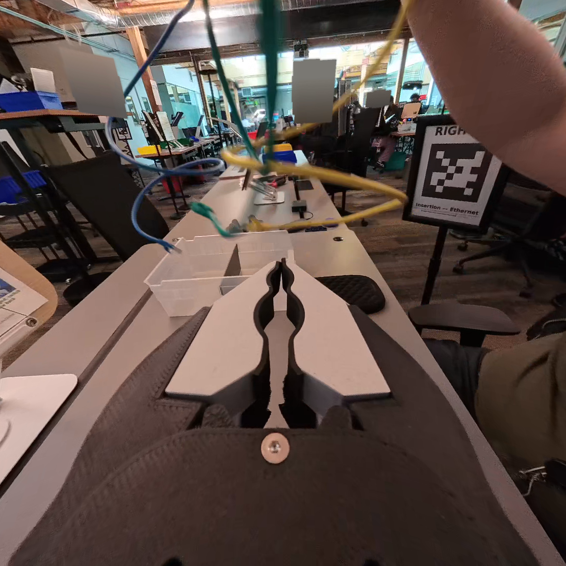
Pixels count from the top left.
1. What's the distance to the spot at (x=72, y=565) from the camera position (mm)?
37 mm
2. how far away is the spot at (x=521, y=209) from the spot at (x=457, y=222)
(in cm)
111.1 cm
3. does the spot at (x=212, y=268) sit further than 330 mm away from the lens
yes
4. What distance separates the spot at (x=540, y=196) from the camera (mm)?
1295 mm
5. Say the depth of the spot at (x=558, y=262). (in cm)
163.8 cm
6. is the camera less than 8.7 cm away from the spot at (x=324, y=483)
yes
